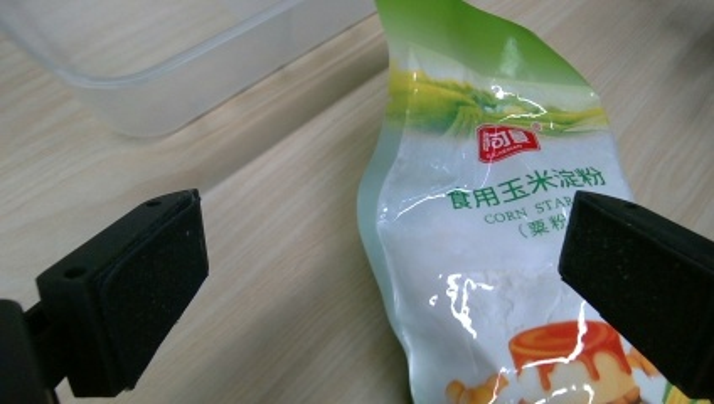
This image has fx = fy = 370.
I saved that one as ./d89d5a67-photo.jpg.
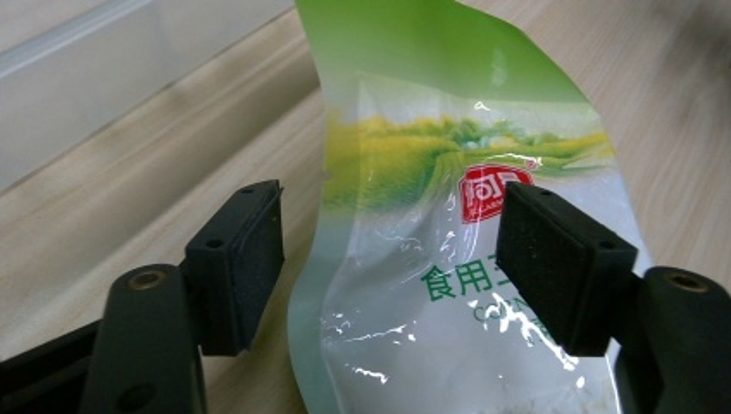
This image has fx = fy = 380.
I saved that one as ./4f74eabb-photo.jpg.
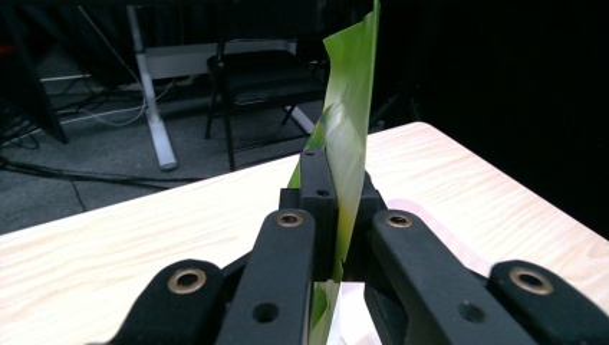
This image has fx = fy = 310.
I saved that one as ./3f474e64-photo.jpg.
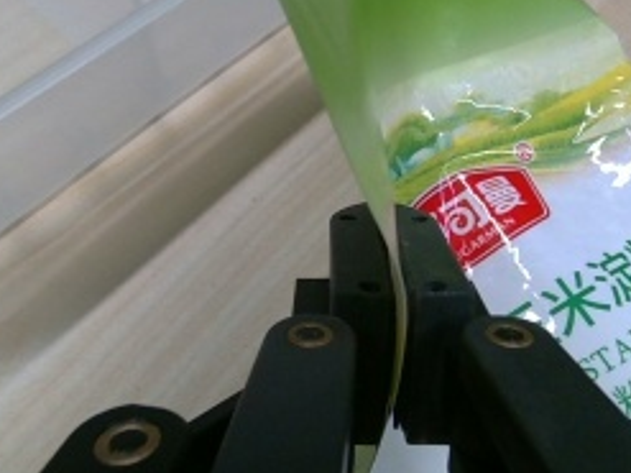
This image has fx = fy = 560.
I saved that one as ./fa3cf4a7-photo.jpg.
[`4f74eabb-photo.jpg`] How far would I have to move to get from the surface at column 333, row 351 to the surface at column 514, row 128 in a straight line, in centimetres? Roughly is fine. Around 10 centimetres, point to point.
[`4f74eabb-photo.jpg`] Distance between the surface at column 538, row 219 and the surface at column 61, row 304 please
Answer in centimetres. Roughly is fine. Roughly 13 centimetres in a straight line.
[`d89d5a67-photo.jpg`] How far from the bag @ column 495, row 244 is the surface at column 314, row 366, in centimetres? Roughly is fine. Looks like 9 centimetres.
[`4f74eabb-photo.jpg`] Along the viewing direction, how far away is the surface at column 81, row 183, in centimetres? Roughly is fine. Roughly 11 centimetres.
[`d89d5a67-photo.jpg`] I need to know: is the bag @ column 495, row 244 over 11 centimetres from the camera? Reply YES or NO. YES
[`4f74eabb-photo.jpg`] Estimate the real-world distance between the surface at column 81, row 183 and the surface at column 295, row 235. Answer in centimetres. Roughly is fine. Close to 7 centimetres.
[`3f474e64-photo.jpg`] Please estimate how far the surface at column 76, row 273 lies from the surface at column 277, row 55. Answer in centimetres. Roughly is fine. Straight line: 124 centimetres.
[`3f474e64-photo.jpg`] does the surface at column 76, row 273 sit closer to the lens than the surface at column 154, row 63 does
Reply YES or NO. YES
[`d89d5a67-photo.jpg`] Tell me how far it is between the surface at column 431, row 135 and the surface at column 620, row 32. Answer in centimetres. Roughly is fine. About 23 centimetres, straight-line.
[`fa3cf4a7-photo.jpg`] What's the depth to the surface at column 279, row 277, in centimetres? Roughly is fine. Depth: 16 centimetres.
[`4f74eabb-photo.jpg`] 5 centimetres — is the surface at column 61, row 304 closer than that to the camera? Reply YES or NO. NO
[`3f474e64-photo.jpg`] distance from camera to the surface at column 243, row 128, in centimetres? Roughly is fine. I'd say 168 centimetres.
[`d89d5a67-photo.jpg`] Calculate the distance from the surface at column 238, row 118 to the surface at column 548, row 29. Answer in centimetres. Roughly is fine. About 22 centimetres, straight-line.
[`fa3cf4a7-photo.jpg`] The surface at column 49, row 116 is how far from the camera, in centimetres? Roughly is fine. Maybe 12 centimetres.
